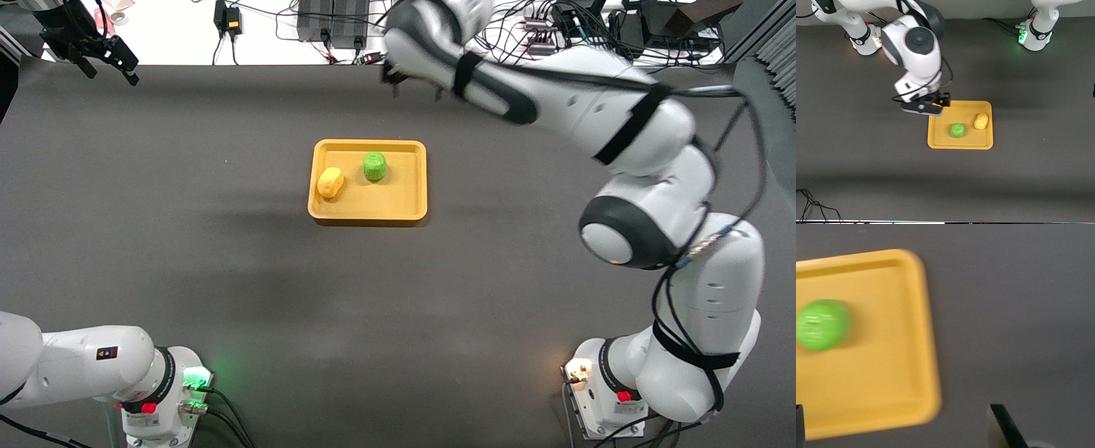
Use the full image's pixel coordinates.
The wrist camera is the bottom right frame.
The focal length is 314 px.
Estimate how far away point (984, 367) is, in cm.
50.7
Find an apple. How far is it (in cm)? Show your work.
Pixel: (821, 325)
Opposite edges: (821, 300), (821, 350)
Apparent size = 350 - 300 = 50 px
Physical size ≈ 7.1 cm
Depth = focal length · physical size / apparent size = 314 · 7.1 / 50 = 44.6 cm
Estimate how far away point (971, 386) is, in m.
0.509
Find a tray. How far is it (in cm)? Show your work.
Pixel: (908, 361)
Opposite edges: (803, 261), (826, 438)
Apparent size = √((826 - 803)² + (438 - 261)²) = 178 px
Physical size ≈ 26.8 cm
Depth = focal length · physical size / apparent size = 314 · 26.8 / 178 = 47.3 cm
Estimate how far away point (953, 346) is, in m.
0.501
